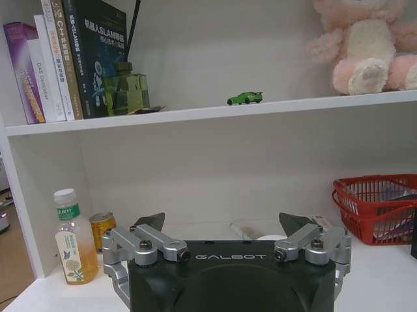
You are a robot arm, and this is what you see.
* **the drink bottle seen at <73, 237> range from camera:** 52.5 centimeters
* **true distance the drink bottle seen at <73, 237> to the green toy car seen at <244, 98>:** 45.7 centimeters
